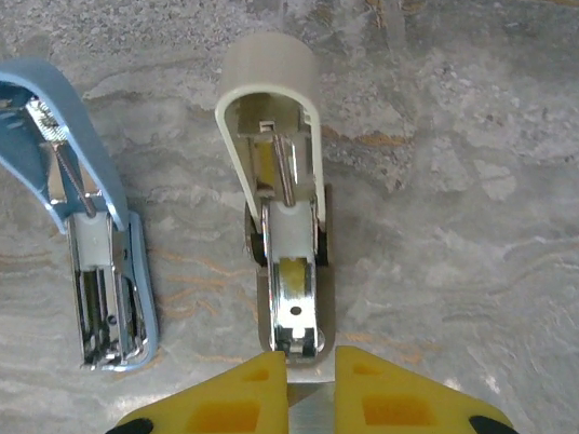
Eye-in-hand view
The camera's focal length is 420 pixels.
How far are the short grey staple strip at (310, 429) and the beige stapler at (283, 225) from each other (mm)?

Roughly 57mm

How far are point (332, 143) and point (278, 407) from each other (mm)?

Roughly 101mm

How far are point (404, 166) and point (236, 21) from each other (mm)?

Roughly 79mm

